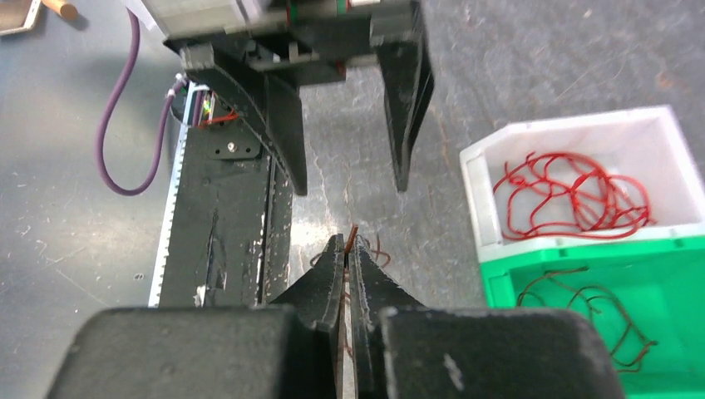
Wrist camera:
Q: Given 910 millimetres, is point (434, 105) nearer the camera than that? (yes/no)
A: yes
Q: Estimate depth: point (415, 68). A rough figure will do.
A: 172 millimetres
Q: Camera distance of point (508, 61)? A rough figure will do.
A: 451 millimetres
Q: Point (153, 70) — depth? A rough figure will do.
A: 515 millimetres
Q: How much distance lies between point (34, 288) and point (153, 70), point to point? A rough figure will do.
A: 320 millimetres
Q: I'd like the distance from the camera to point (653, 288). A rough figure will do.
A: 346 millimetres
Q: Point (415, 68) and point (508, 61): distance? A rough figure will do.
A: 344 millimetres
